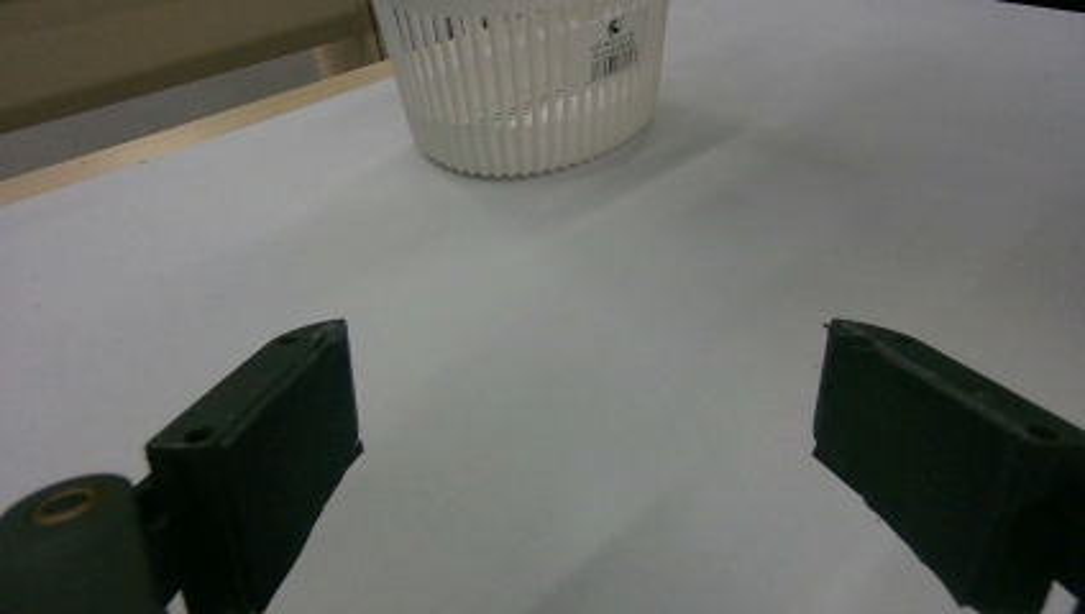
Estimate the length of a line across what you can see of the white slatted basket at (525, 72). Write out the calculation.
Physical size ≈ 13.5 cm
Edges: (400, 88), (656, 88)
Size in pixels = 656 − 400 = 256 px
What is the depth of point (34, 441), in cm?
19.2
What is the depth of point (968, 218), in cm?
25.6
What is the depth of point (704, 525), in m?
0.16
